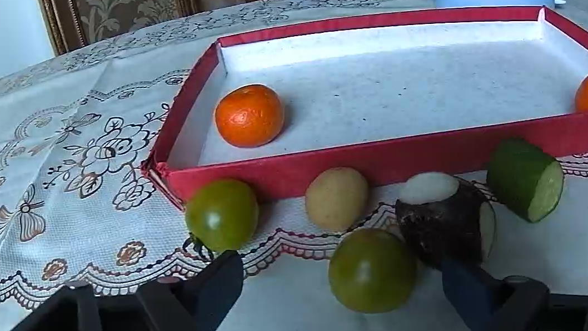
### 7 centimetres of clearance, enough for the green fruit?
yes

### Which one's further back, the tablecloth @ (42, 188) or the red tray?
tablecloth

### Could you tell me how far apart the tablecloth and the green fruit @ (373, 270) really are? Measure in cm.
24.4

